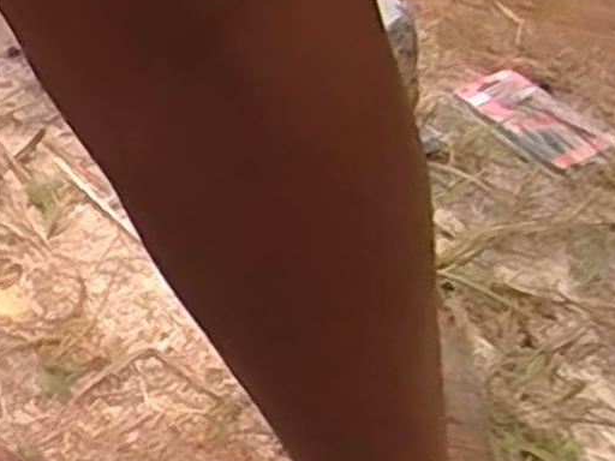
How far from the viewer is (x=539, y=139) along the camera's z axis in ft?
2.632

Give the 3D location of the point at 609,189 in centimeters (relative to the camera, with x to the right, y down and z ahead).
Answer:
(23.8, -3.3, 77.0)

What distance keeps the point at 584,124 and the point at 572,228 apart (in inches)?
4.41

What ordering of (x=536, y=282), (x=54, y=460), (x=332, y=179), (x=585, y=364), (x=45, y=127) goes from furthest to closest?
(x=45, y=127), (x=536, y=282), (x=585, y=364), (x=54, y=460), (x=332, y=179)

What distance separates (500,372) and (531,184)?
0.209 meters

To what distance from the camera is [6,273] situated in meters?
0.684

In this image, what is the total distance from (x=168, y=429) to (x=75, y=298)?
13.7cm

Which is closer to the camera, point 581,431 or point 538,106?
point 581,431

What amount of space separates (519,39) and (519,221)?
0.246 m

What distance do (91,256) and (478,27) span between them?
1.584 ft

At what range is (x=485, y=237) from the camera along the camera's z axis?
72.1cm

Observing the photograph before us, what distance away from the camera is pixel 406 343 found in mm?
251

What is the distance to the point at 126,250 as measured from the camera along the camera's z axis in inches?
27.88

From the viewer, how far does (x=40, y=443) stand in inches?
22.51

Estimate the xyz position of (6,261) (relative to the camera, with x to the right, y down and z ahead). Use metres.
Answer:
(-0.224, 0.023, 0.694)

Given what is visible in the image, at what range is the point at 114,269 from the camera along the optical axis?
27.50 inches

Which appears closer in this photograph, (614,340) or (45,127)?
(614,340)

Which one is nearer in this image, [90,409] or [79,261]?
[90,409]

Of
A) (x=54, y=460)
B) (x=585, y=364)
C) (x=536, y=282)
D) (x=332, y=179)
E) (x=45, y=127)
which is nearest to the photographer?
(x=332, y=179)

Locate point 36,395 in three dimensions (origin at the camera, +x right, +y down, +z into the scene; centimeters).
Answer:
(-17.4, 10.6, 59.9)

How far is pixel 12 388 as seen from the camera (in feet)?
1.976

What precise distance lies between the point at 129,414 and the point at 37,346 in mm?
85

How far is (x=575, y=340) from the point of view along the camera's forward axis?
64.8 centimetres
